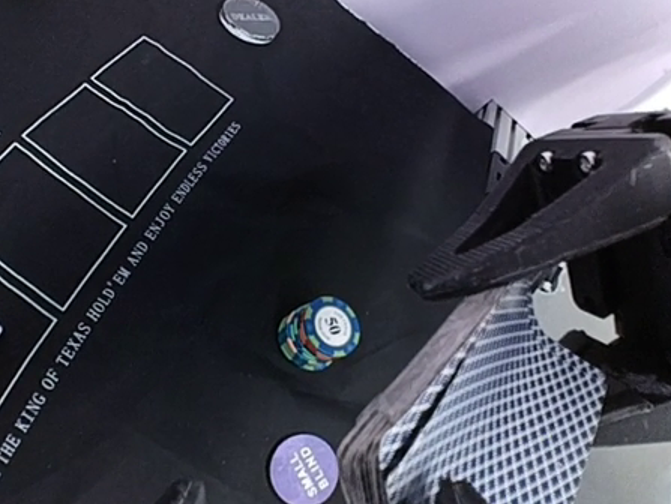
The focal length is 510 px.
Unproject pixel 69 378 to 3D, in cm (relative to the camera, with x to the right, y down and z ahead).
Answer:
(-14.4, 7.0, 24.7)

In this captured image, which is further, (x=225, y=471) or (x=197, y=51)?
(x=197, y=51)

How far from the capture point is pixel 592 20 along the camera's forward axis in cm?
54.1

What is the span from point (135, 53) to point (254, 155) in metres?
0.13

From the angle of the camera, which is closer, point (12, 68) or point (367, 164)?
point (12, 68)

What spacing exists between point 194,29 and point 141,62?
0.238 feet

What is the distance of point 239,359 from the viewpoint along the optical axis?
30.8 cm

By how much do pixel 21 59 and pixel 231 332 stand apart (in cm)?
25.1

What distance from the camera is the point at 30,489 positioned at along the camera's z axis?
210 mm

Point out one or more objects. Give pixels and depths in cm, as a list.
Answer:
- black mat (294, 194): 39.0 cm

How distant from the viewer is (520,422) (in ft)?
0.38

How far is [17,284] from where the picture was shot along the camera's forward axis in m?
0.25

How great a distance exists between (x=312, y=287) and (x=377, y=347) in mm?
65

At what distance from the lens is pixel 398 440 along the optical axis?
92mm

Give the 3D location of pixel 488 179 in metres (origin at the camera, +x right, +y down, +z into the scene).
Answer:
(0.173, -0.082, 0.557)

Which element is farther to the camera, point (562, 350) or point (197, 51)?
point (197, 51)

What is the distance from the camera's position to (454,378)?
10.6 cm

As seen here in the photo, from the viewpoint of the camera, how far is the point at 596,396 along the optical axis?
132 millimetres
